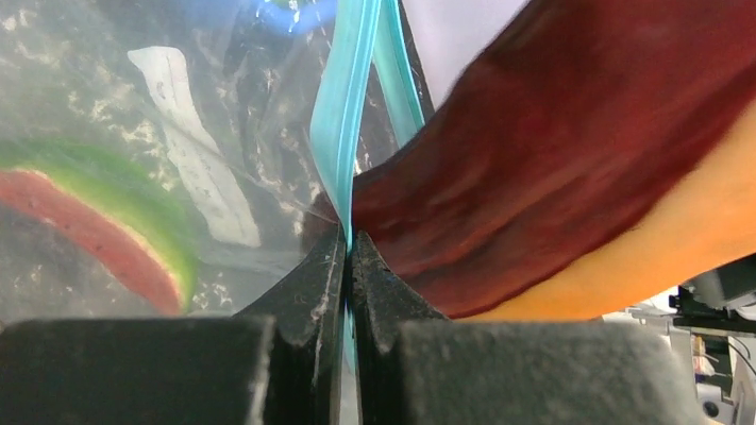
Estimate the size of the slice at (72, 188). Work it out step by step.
Actual size ≈ 16.5 cm
Edge pixels: (2, 143), (195, 268)
Size in the image = √((195 - 2)² + (268 - 143)²) = 230 px
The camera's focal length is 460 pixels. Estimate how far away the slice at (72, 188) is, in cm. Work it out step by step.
Distance = focal length · actual size / size in the image = 460 · 16.5 / 230 = 33.0 cm
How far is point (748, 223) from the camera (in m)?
0.099
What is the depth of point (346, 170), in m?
0.131
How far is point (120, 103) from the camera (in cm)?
36.3
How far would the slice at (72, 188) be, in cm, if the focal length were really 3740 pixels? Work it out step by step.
Distance = focal length · actual size / size in the image = 3740 · 16.5 / 230 = 268.3 cm
